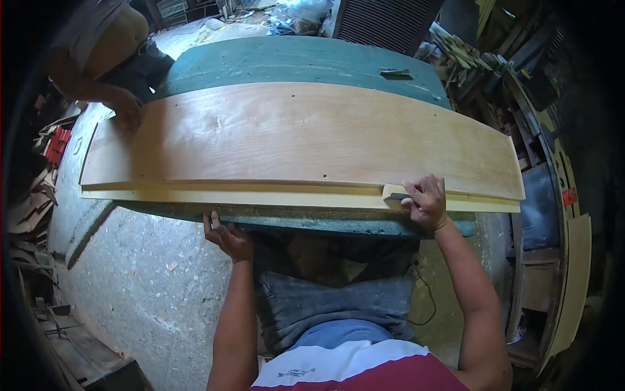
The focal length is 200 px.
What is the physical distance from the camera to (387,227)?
0.471 meters

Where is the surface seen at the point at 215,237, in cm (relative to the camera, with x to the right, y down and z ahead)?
(-24.3, 8.1, 45.6)

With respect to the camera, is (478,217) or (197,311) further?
(478,217)

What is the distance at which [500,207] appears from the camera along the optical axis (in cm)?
48.7

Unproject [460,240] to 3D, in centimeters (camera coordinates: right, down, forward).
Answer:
(33.0, 7.9, 35.0)

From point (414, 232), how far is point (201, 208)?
0.546 meters

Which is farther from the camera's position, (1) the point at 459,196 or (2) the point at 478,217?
(2) the point at 478,217

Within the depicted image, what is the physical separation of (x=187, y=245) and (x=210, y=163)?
87.9 cm

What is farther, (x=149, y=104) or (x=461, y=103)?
(x=461, y=103)

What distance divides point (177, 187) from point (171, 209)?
2.66 inches

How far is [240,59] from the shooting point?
1.861 ft

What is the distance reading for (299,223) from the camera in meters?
0.457

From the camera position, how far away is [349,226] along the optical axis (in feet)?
1.525

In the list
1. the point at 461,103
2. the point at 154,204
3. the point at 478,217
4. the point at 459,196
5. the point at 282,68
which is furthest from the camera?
the point at 461,103

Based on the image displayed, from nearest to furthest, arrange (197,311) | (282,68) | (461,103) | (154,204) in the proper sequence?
(154,204), (282,68), (197,311), (461,103)

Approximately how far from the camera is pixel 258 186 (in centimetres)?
43.5

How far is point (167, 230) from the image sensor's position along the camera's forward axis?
3.410 ft

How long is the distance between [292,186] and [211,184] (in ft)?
0.630

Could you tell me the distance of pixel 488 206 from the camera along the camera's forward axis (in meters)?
0.484

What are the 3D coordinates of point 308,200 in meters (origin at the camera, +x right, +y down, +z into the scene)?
(-0.008, -0.010, 0.449)

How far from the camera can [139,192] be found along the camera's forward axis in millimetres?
405

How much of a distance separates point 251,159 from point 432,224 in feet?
1.455

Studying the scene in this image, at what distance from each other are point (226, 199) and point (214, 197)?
32 mm
